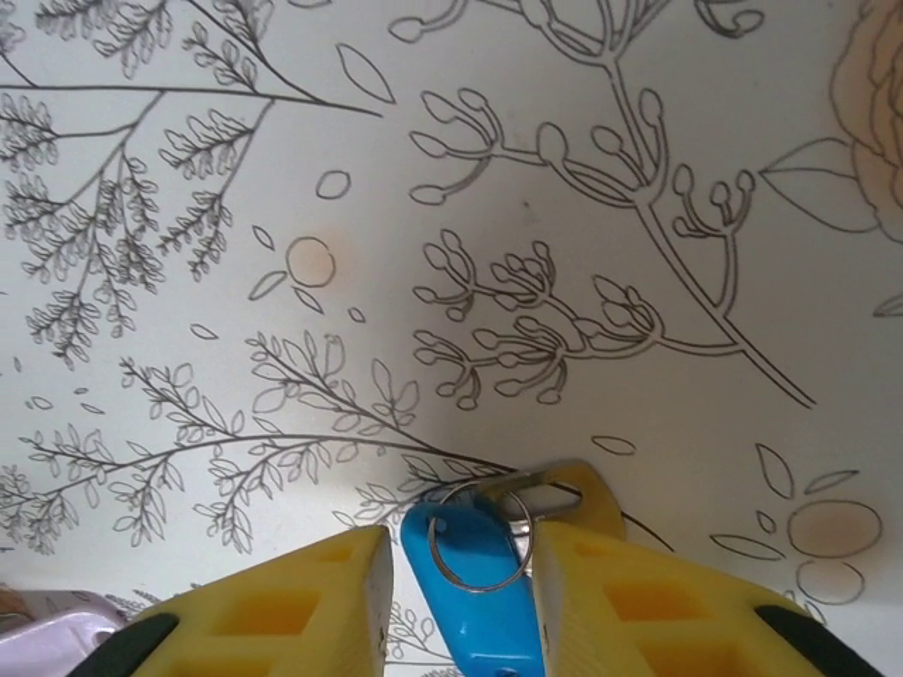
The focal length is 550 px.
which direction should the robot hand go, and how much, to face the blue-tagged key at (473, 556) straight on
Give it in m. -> 0.002 m right, 0.005 m down
